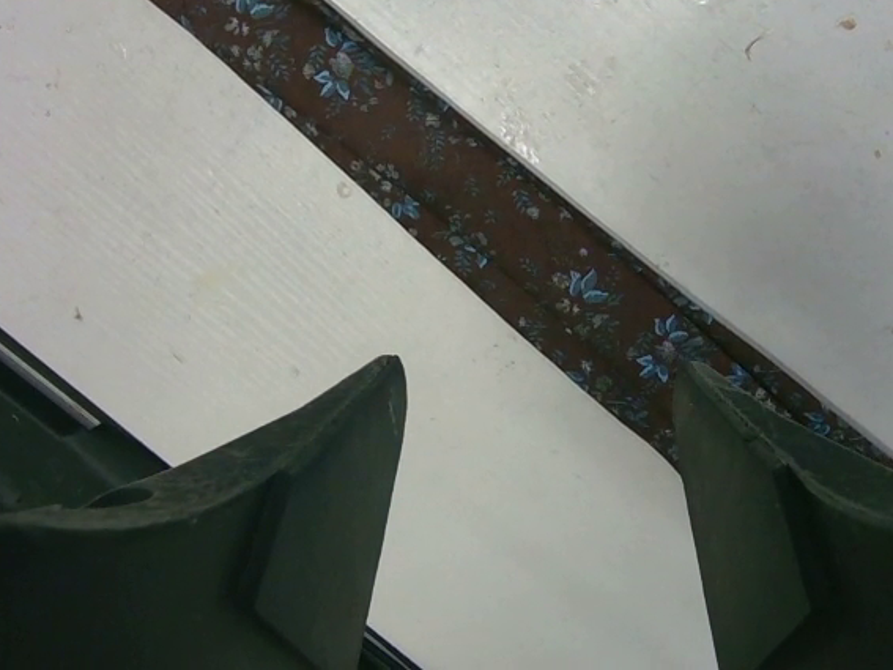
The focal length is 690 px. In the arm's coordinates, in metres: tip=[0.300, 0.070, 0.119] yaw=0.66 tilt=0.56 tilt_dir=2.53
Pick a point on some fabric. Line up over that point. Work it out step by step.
Fabric: at (591, 306)
Spot straight below the gripper: (595, 245)
Offset right in the image ≈ 0.000 m
Offset up in the image ≈ -0.023 m
Image right, in the arm's axes = (cos(yaw), sin(yaw)) = (cos(0.66), sin(0.66)) = (0.790, 0.613)
Image up, in the arm's axes = (-sin(yaw), cos(yaw)) = (-0.613, 0.790)
Move = offset right * image right + offset up * image up = 0.000 * (0.790, 0.613) + (-0.023) * (-0.613, 0.790) = (0.014, -0.018) m
Target = tip + move = (0.300, 0.070) + (0.014, -0.018) = (0.314, 0.052) m
Distance to move = sqrt(0.014^2 + (-0.018)^2) = 0.023 m
Lined up before the move (within 0.02 m)? 0.023 >= 0.02, so no
